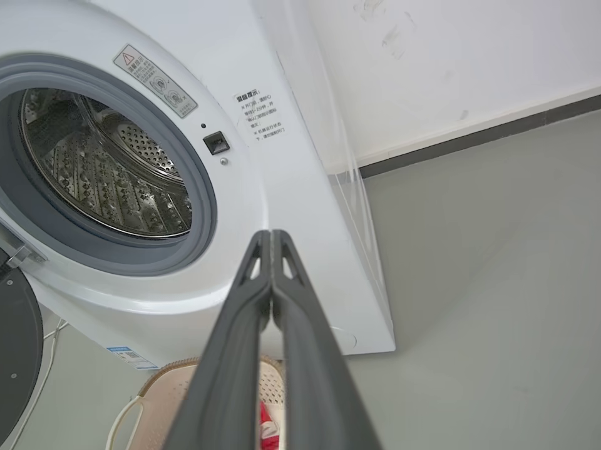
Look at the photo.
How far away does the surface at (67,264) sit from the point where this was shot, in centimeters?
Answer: 48.9 centimeters.
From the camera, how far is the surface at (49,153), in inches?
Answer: 20.9 inches.
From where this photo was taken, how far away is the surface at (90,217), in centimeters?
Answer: 53.0 centimeters.
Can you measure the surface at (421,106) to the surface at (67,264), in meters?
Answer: 0.901 meters.
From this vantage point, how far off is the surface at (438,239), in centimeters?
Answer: 73.8 centimeters.
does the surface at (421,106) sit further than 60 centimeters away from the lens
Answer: Yep.
